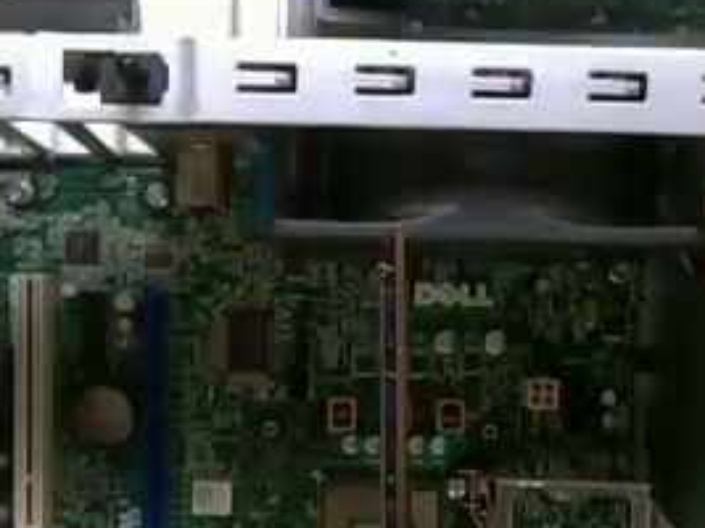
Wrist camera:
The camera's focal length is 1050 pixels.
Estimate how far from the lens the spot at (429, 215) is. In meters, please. 0.216
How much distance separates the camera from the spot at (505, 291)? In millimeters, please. 359
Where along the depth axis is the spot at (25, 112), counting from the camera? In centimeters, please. 19.7
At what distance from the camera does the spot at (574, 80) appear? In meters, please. 0.202
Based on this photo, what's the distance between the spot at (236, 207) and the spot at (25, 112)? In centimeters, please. 16.1
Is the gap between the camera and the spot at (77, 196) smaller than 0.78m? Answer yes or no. Yes
